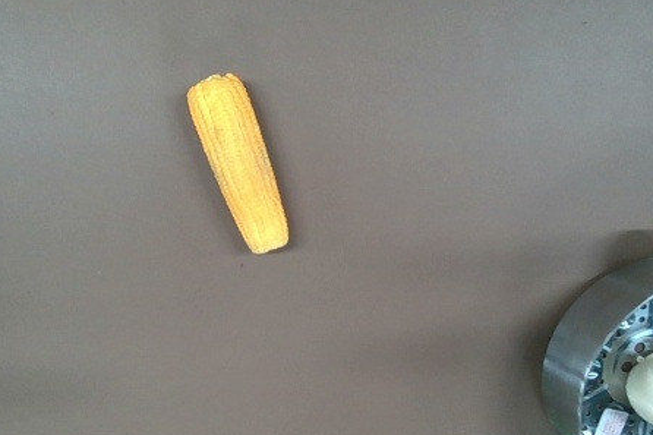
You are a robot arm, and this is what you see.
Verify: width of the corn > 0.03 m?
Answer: yes
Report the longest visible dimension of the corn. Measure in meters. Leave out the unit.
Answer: 0.150
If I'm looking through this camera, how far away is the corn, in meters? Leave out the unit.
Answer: 0.459
